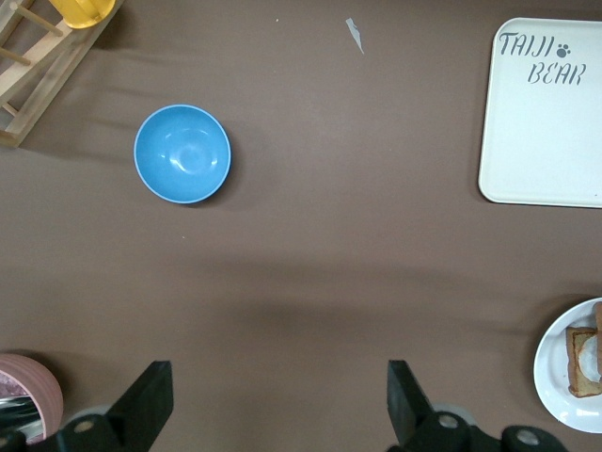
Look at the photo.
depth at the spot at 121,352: 23 inches.
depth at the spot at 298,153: 22 inches.
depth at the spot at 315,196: 22 inches.
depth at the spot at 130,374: 23 inches.
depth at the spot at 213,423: 24 inches.
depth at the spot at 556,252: 22 inches.
